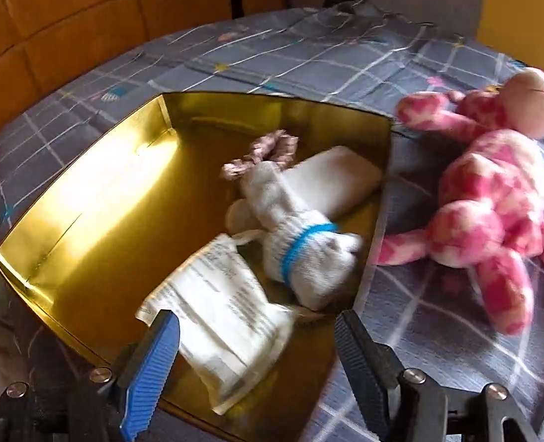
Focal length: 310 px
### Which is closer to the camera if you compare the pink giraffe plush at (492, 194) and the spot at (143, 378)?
the spot at (143, 378)

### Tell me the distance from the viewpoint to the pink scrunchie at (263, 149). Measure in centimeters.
27.7 centimeters

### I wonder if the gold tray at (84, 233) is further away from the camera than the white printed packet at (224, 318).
yep

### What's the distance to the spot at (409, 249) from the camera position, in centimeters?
20.2 centimeters

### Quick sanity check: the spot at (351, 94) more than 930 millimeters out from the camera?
nope

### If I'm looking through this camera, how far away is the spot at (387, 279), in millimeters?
209 millimeters

